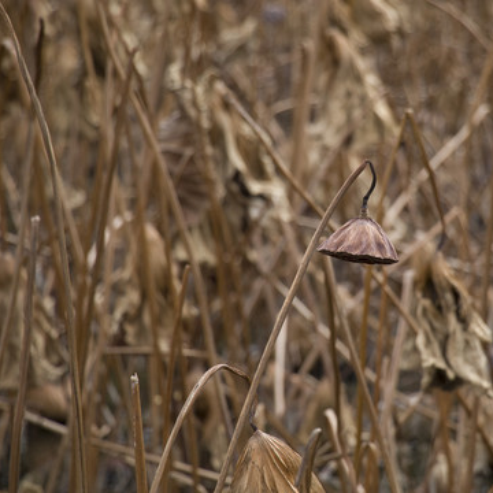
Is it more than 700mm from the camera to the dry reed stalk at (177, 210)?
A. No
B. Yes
B.
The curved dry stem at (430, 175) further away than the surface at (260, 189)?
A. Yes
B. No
B.
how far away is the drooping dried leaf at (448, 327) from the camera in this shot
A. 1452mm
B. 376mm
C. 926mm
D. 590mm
A.
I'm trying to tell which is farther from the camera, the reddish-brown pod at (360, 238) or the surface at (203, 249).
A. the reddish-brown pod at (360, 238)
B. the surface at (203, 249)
B.
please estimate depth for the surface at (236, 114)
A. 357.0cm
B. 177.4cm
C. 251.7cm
B.
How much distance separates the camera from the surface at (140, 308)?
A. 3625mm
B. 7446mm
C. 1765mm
C.
